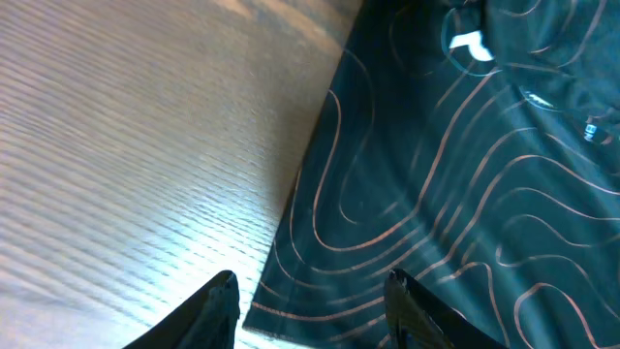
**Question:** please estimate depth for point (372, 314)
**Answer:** 18.2cm

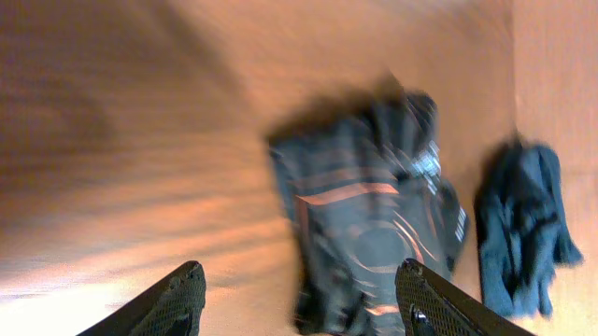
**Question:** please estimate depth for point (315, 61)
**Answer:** 22.1cm

